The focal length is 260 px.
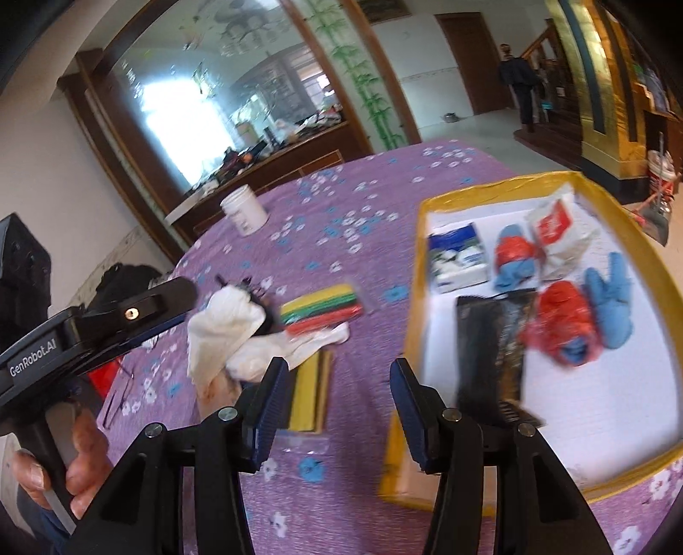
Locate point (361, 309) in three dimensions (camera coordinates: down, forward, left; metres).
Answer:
(0.015, 0.267, -0.025)

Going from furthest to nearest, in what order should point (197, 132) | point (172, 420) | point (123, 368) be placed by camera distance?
1. point (197, 132)
2. point (123, 368)
3. point (172, 420)

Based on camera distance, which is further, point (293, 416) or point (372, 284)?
point (372, 284)

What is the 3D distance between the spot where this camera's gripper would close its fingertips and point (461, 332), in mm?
99

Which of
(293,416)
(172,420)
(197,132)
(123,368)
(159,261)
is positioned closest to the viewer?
(293,416)

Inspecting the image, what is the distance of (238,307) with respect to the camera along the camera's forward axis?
0.265 meters

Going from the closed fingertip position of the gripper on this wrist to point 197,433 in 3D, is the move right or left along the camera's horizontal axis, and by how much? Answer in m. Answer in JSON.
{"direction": "left", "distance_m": 0.047}

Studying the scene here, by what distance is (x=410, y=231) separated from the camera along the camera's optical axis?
13.57 inches

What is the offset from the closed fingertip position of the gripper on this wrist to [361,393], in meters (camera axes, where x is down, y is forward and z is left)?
(0.046, 0.079, -0.020)

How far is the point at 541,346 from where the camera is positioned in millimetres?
143

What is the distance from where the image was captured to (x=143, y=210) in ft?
4.590

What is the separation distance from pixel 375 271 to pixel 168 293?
0.244 meters

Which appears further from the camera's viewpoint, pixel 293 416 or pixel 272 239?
pixel 272 239

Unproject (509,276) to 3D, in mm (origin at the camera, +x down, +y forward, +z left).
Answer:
(-16, 191, -149)

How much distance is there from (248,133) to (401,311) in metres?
1.444

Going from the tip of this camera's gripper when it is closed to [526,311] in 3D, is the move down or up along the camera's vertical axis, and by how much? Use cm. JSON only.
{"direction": "up", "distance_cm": 2.5}

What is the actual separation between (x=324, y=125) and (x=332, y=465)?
4.309 feet

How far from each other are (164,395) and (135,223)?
189.7 cm

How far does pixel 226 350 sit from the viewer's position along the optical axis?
0.248m

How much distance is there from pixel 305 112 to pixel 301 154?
0.934 feet

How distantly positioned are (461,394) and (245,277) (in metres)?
0.419

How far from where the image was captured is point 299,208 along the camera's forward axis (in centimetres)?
60.2

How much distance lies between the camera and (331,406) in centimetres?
21.0

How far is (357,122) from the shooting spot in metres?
1.037

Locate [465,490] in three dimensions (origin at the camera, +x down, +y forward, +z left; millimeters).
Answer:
(47, 44, -31)

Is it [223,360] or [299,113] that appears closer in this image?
[223,360]

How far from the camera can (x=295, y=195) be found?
68.4cm
